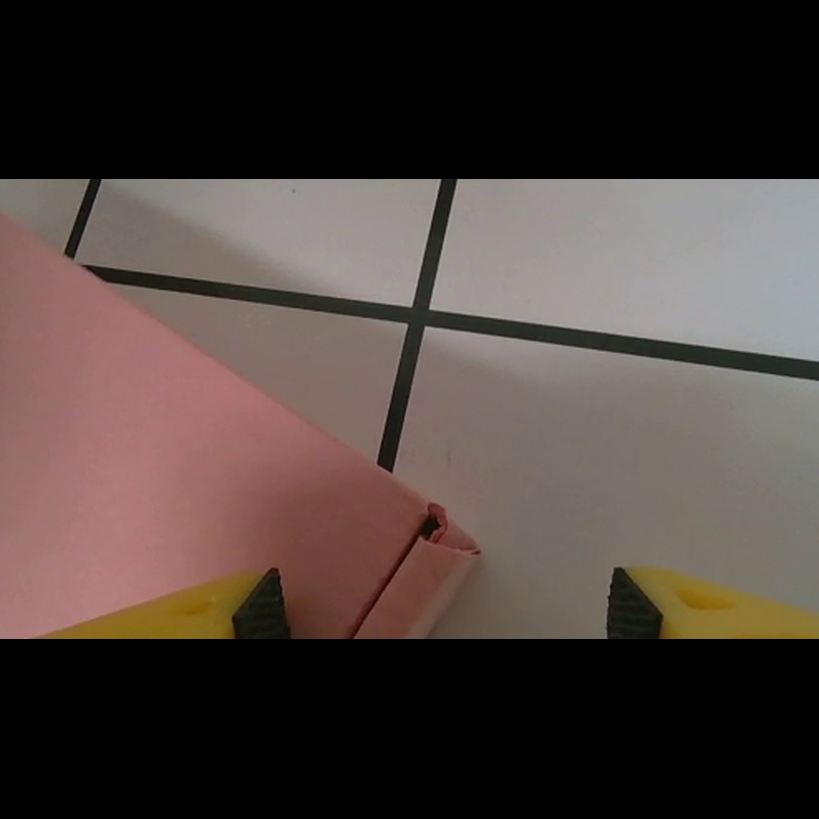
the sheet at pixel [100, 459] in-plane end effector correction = left: 65 millimeters, up: 1 millimeter
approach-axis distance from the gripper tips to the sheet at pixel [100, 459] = 34 millimeters
